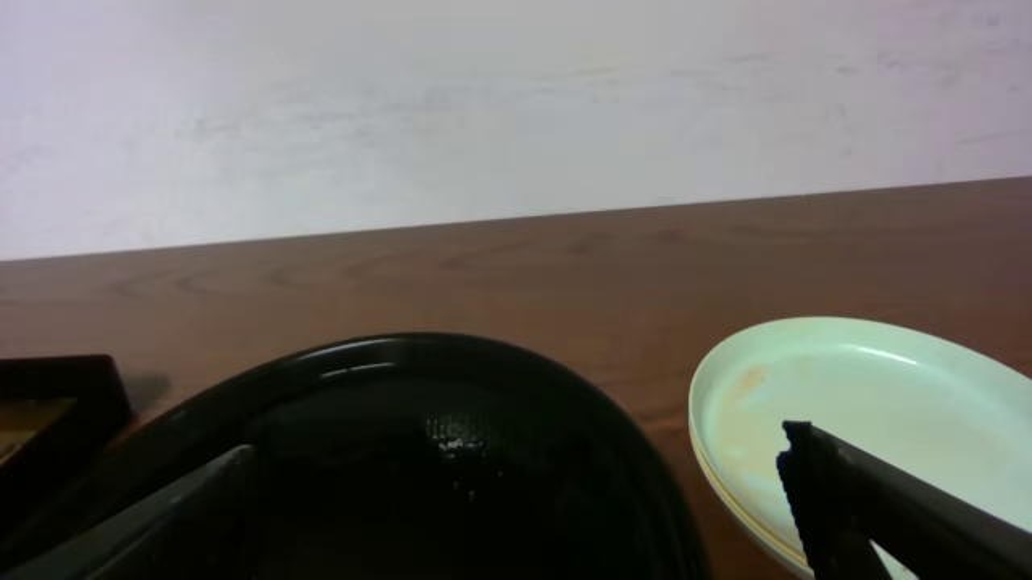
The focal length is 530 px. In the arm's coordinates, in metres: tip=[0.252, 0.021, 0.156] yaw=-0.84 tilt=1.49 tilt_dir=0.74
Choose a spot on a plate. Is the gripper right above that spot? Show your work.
Plate: pixel (905, 393)
Going straight down, the gripper lands: below the image
Gap right in the image ~ 0.213 m
Gap up in the image ~ 0.170 m
Image right, in the arm's axes = (cos(yaw), sin(yaw)) = (cos(-0.84), sin(-0.84)) = (0.667, -0.745)
Image up, in the arm's axes = (-sin(yaw), cos(yaw)) = (0.745, 0.667)
Move = gap right * image right + gap up * image up = 0.213 * (0.667, -0.745) + 0.170 * (0.745, 0.667) = (0.269, -0.045) m
New position = tip + move = (0.252, 0.021) + (0.269, -0.045) = (0.521, -0.024) m
Length of the move = sqrt(0.269**2 + (-0.045)**2) = 0.273 m
Lined up (within 0.02 m)? 0.273 >= 0.02, so no
